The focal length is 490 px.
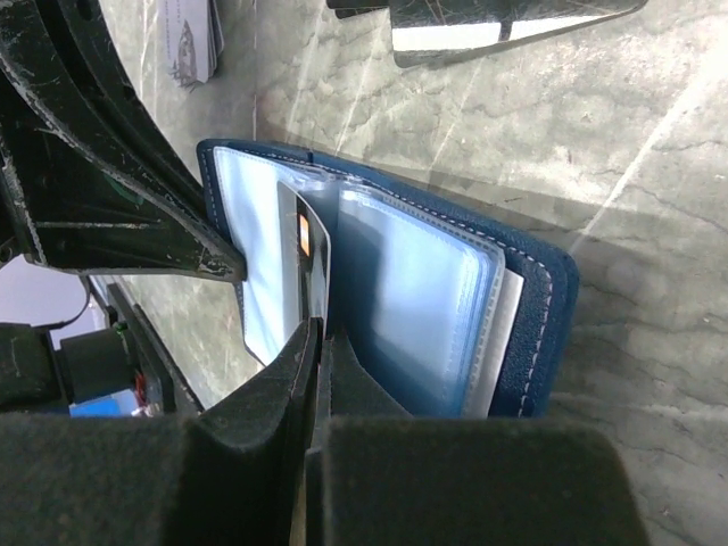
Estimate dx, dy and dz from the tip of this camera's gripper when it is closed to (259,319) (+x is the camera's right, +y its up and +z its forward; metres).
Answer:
(-0.032, -0.002, 0.060)

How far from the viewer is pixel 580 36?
89 millimetres

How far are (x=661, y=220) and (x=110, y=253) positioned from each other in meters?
0.196

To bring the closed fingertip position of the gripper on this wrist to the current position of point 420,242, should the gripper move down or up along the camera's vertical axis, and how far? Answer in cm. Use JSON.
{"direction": "up", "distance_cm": 2.5}

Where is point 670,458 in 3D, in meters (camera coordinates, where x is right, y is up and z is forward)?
(0.055, -0.034, 0.091)

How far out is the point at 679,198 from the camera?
0.082m

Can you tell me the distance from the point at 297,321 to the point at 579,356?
0.326ft

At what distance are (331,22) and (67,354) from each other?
0.403m

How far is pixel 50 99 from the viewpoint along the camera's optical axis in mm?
157

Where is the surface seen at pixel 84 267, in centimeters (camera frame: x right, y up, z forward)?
(-11.6, 0.2, 19.8)

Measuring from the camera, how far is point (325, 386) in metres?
0.093

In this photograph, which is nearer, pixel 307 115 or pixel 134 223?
pixel 307 115

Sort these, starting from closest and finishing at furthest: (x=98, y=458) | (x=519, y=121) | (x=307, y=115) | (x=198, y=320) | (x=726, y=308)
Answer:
(x=98, y=458) → (x=726, y=308) → (x=519, y=121) → (x=307, y=115) → (x=198, y=320)

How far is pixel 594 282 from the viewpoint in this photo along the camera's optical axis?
3.77 inches

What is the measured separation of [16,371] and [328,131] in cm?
37.4

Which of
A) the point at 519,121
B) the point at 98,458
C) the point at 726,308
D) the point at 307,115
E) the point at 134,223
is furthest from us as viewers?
the point at 134,223

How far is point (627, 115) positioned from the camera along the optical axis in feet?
0.280

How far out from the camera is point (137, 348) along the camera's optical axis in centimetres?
44.6

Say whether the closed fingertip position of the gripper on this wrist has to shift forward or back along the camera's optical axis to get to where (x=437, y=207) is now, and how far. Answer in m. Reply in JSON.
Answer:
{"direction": "back", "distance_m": 0.034}

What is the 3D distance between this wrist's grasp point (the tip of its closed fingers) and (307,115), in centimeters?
7.2

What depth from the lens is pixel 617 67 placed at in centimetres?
8.5

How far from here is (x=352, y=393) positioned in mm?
90

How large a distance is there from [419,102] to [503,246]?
0.150ft

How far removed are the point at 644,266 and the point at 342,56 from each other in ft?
0.326

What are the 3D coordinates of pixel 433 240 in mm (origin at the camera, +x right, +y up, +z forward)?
(16, 7, 112)

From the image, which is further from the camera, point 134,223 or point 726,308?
point 134,223
